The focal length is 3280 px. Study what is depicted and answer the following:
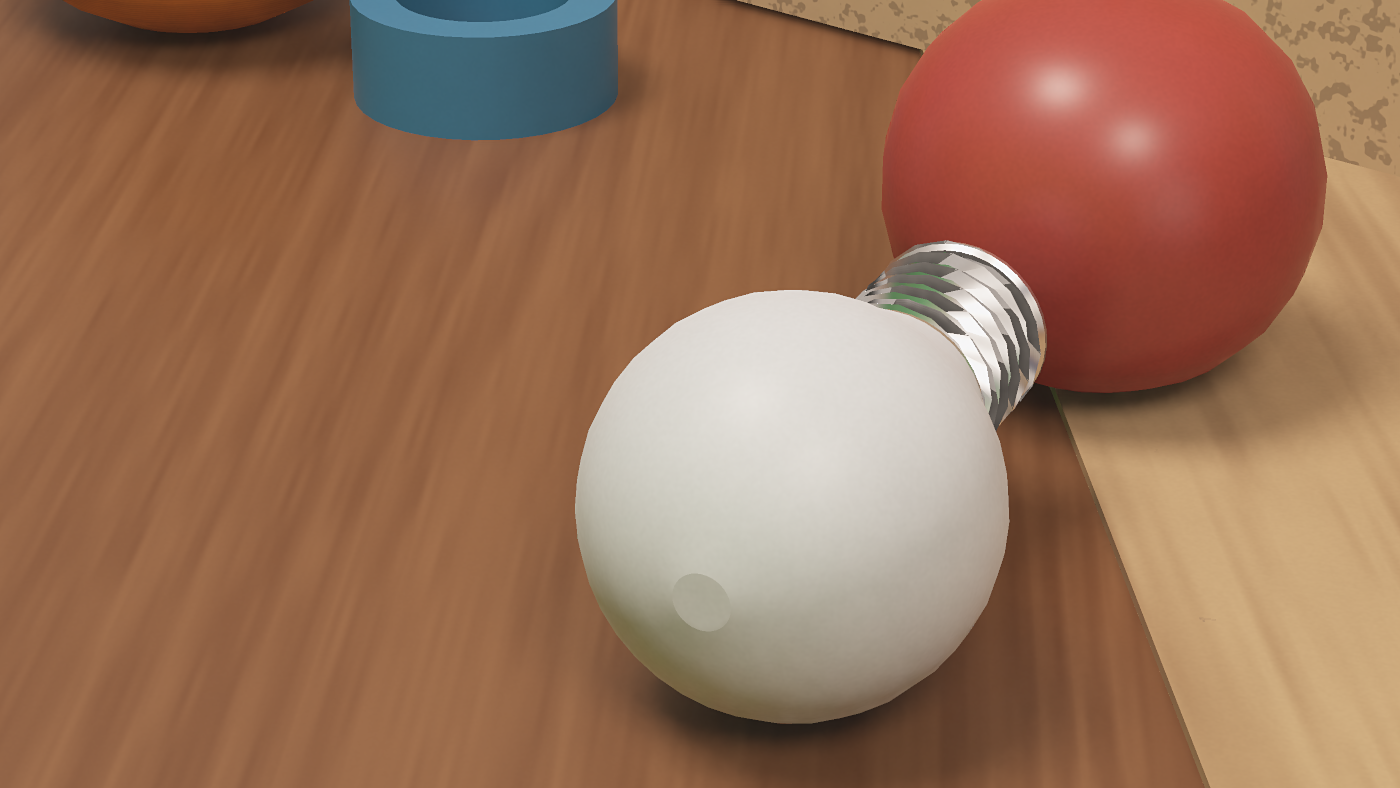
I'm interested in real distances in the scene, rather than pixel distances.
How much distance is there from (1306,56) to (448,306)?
15.7 cm

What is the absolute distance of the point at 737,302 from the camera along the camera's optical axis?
0.389m

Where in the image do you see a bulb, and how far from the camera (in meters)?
(812, 485), 0.370 meters

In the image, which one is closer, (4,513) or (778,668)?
(778,668)

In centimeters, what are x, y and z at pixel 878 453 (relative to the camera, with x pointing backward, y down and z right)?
(-37.2, 0.7, 2.0)

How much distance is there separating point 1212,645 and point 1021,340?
0.047 meters

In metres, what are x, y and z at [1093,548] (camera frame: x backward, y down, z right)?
(-0.441, 0.021, 0.053)

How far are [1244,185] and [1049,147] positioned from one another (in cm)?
2.7

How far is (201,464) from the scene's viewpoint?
462 millimetres

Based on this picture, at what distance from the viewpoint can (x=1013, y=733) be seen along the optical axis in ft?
1.307

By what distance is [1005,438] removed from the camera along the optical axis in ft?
1.542

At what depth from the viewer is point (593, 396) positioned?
48.2cm

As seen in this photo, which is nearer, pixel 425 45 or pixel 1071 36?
pixel 1071 36

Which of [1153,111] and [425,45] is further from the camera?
[425,45]

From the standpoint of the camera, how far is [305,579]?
1.418 ft

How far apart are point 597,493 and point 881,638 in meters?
0.037

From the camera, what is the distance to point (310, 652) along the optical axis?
415mm

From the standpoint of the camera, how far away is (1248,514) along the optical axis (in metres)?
0.446
